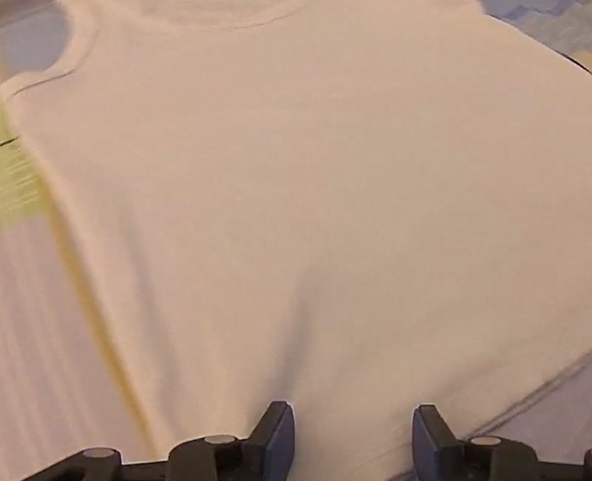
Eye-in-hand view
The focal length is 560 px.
(1) Which is nearer to the camera, would you say: point (345, 125) or point (398, 445)? Reply in plain English.
Solution: Point (398, 445), I think.
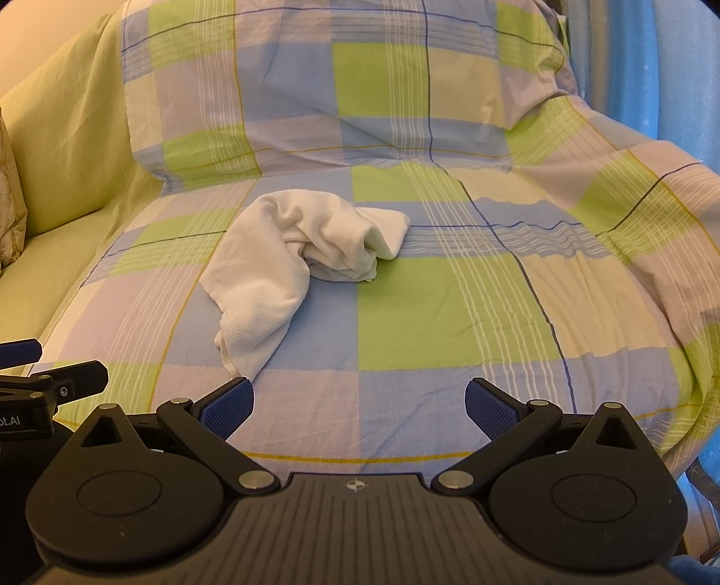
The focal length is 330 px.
(2) Which is nearer to the camera, would you say: point (103, 150) or point (629, 281)? Reply in plain English.
Solution: Point (629, 281), I think.
